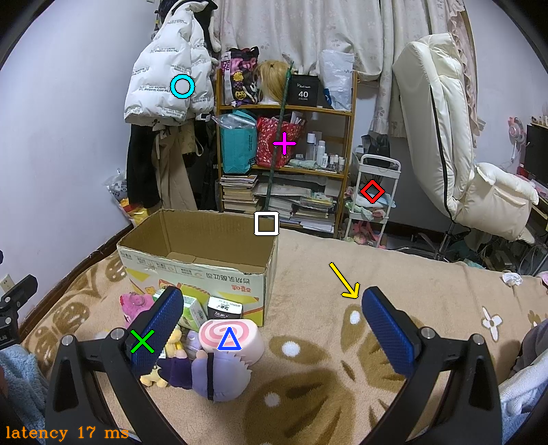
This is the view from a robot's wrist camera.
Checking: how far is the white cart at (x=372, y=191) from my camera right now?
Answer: Roughly 100.6 cm.
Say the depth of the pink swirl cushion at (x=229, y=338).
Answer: I'd say 23.1 cm.
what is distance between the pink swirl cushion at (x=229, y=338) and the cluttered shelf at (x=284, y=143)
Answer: About 94.7 cm.
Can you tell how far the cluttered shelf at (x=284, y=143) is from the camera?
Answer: It's 99.3 cm away.
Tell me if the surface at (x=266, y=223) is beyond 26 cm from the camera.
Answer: Yes
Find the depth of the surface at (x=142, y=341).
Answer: 6.2 cm from the camera.
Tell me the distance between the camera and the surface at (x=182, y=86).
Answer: About 68.7 cm.
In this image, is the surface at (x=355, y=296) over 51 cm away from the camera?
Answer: No
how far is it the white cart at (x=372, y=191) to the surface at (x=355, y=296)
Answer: It comes to 80.4 cm.
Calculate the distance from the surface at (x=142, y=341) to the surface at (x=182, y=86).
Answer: About 95.0 cm, straight-line.
